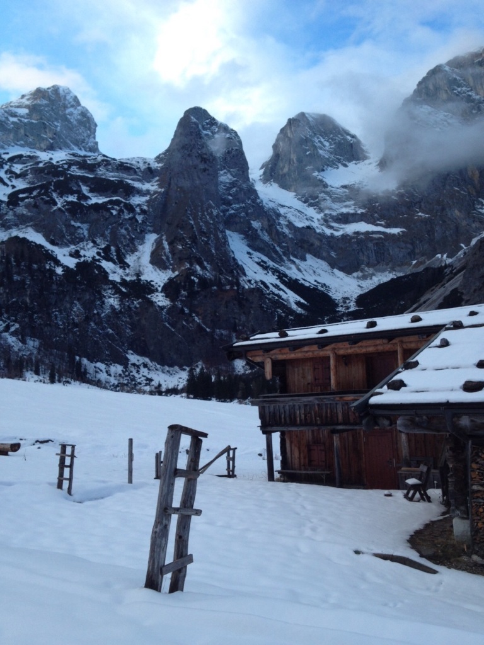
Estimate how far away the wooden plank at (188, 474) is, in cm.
586.7
